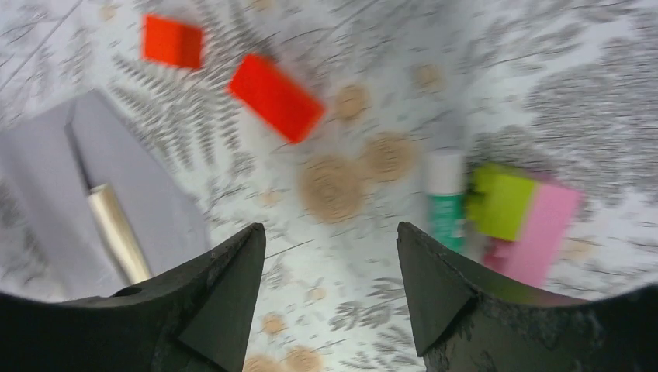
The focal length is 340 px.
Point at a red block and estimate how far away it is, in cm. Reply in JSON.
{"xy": [286, 106], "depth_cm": 18.1}
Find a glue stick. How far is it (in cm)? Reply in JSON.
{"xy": [444, 172], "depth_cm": 18.1}
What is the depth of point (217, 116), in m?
0.22
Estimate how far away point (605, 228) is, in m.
0.18
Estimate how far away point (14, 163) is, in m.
0.27
